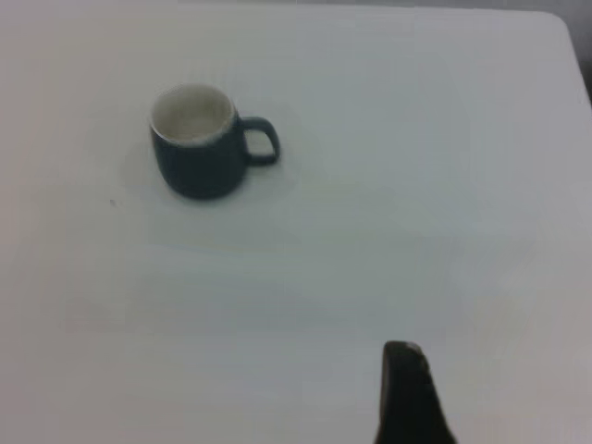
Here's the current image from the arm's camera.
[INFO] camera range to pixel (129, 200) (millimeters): 571
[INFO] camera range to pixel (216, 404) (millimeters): 466
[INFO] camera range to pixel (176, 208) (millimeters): 565
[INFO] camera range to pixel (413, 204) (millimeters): 556
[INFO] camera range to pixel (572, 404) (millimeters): 453
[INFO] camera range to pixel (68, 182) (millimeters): 584
